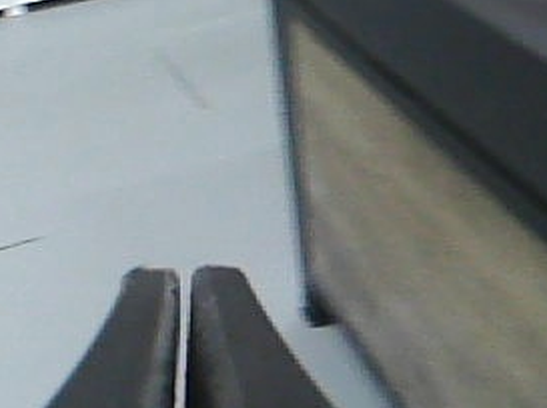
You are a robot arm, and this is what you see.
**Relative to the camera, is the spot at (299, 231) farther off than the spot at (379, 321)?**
yes

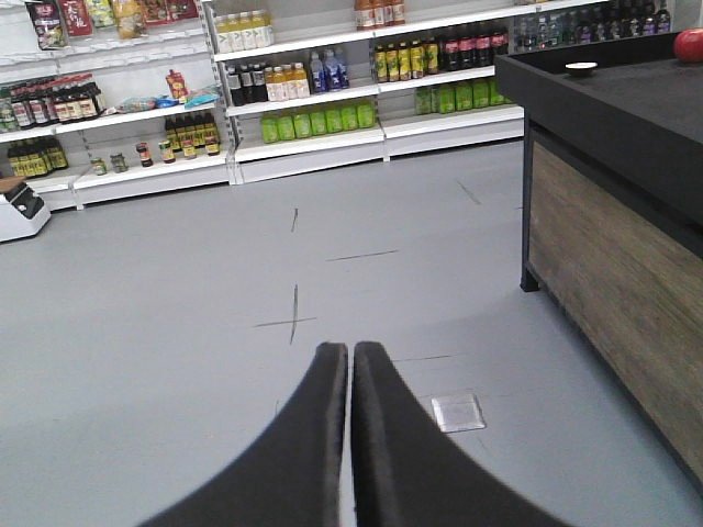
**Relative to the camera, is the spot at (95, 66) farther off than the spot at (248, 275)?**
yes

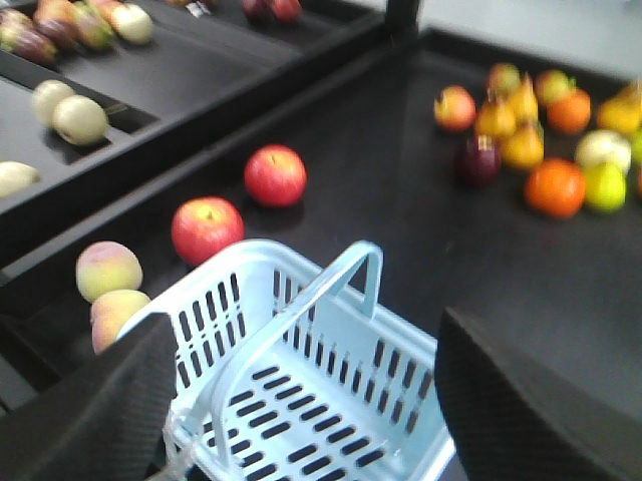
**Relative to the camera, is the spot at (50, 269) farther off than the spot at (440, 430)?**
yes

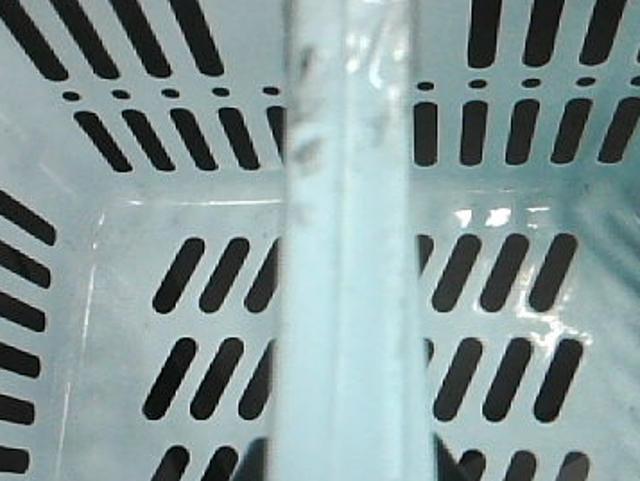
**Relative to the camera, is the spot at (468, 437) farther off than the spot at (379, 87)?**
yes

